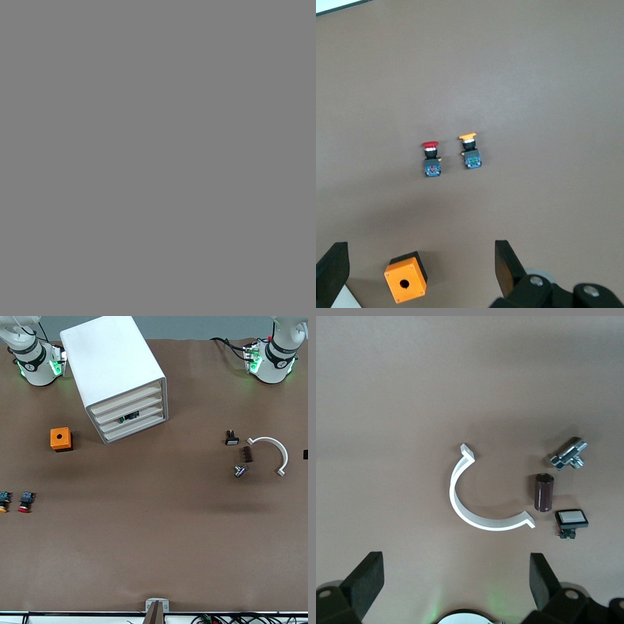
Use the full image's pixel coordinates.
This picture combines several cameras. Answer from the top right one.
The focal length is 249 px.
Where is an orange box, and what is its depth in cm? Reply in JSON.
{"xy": [405, 277], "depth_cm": 55.0}
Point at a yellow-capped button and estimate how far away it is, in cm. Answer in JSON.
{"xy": [470, 149], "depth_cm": 55.6}
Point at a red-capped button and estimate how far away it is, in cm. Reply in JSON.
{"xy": [431, 156], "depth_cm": 56.1}
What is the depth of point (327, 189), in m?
0.61
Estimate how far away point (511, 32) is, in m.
0.55
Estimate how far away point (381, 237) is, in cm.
61.1
